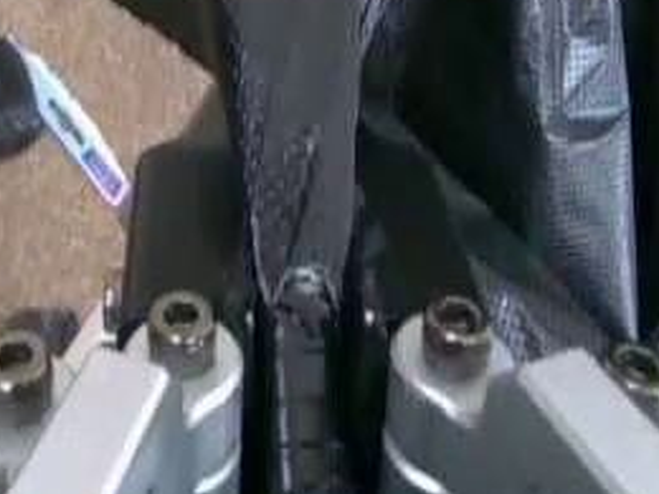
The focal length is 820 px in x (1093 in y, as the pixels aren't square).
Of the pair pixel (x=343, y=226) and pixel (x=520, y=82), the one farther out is pixel (x=520, y=82).
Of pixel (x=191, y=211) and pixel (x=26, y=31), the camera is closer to pixel (x=191, y=211).
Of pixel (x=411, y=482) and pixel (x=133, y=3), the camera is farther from pixel (x=133, y=3).
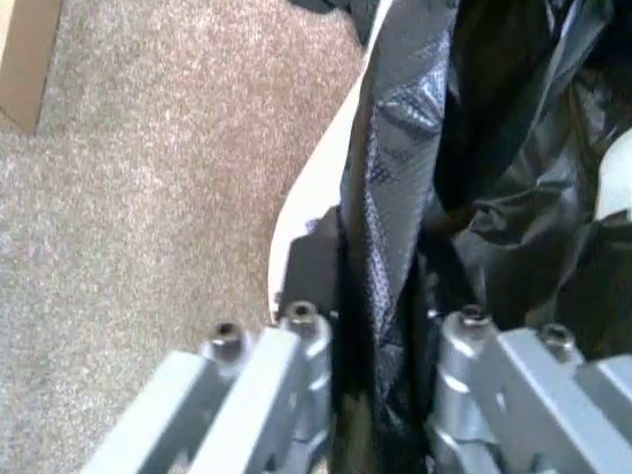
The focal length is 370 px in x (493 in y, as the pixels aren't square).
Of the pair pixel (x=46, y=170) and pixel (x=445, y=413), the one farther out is pixel (x=46, y=170).
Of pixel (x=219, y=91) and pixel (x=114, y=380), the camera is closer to pixel (x=114, y=380).
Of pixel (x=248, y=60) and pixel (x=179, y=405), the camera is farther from pixel (x=248, y=60).
